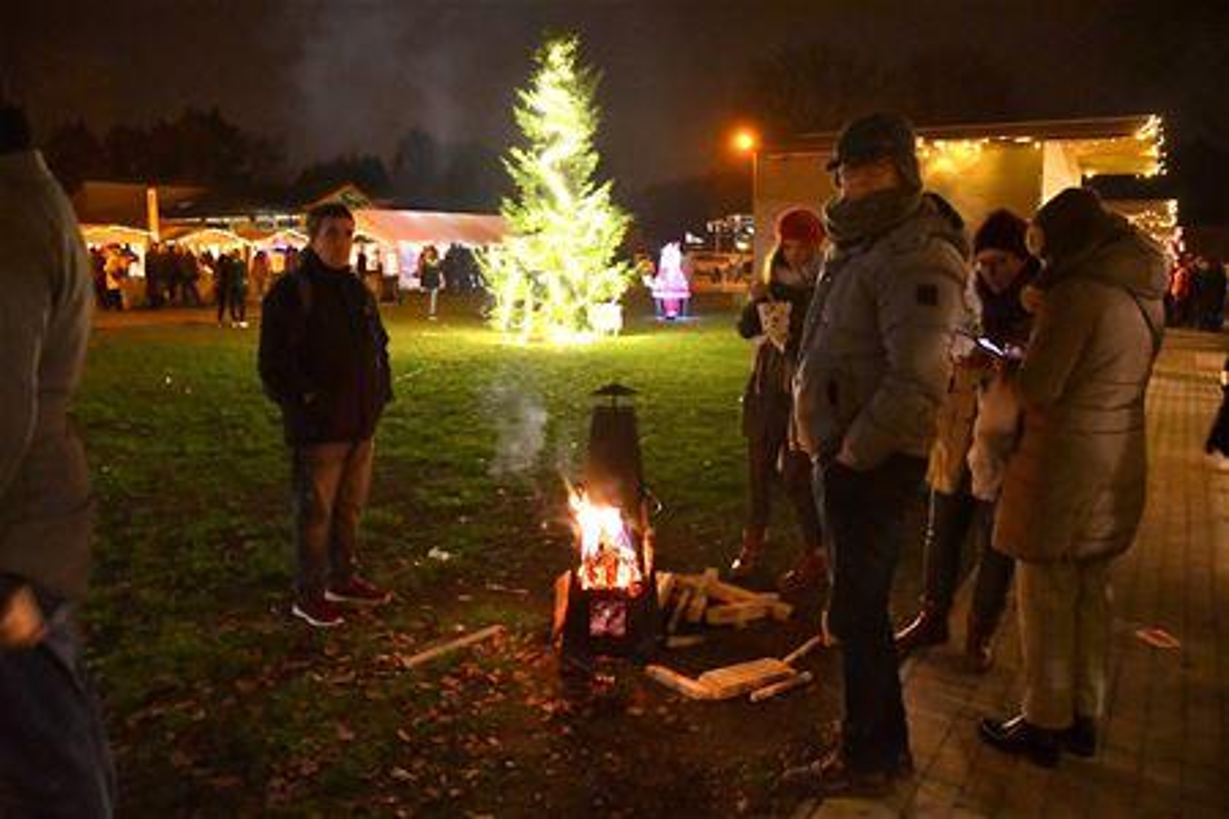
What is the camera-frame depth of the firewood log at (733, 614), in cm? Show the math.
Edges: (706, 613), (770, 612)
Real size across the line of sight ≈ 34.4 cm
Size in the image = √((770 − 706)² + (613 − 612)²) = 64 px
Focal length ≈ 1030 px
Depth = focal length × real size / size in the image = 1030 × 34.4 / 64 = 553.6 cm
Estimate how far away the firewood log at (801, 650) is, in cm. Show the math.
Edges: (785, 663), (823, 636)
Real size across the line of sight ≈ 23.8 cm
Size in the image = √((823 − 785)² + (663 − 636)²) = 47 px
Depth = focal length × real size / size in the image = 1030 × 23.8 / 47 = 521.6 cm
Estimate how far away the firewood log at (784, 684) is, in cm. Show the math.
Edges: (749, 699), (812, 674)
Real size across the line of sight ≈ 31.4 cm
Size in the image = √((812 − 749)² + (699 − 674)²) = 68 px
Depth = focal length × real size / size in the image = 1030 × 31.4 / 68 = 475.6 cm
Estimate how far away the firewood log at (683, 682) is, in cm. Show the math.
Edges: (644, 668), (712, 696)
Real size across the line of sight ≈ 33.7 cm
Size in the image = √((712 − 644)² + (696 − 668)²) = 74 px
Depth = focal length × real size / size in the image = 1030 × 33.7 / 74 = 469.1 cm
